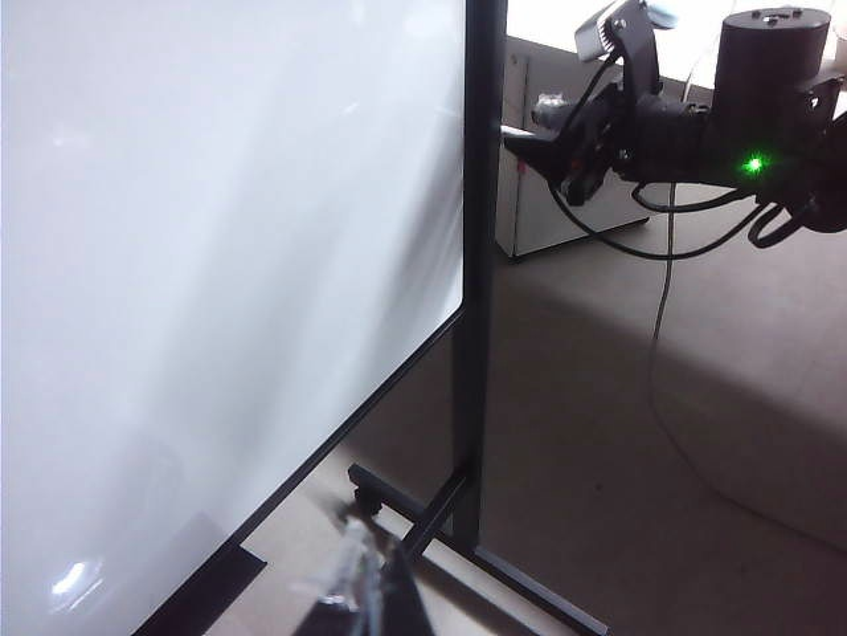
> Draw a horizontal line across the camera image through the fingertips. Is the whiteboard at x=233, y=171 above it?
Yes
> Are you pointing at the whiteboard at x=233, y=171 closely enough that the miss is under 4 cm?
No
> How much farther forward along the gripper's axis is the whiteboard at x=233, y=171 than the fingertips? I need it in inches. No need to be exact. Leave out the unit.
10
